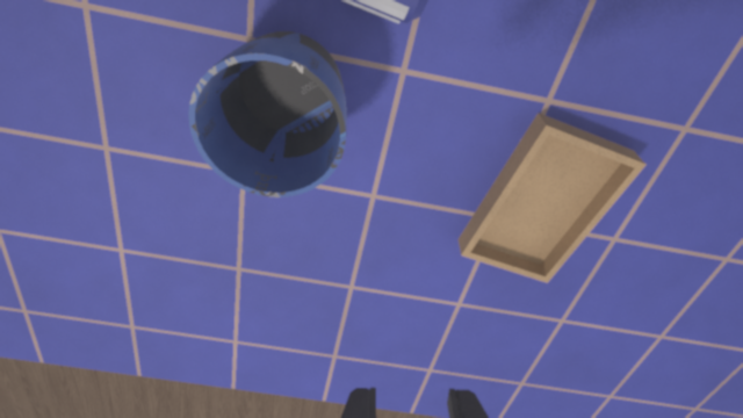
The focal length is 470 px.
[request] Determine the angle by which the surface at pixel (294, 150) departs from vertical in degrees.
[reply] 8 degrees
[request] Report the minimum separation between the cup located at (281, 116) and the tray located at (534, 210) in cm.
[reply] 7.2 cm
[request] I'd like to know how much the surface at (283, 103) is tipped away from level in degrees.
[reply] 0 degrees
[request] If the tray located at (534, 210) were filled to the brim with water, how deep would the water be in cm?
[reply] 0.9 cm
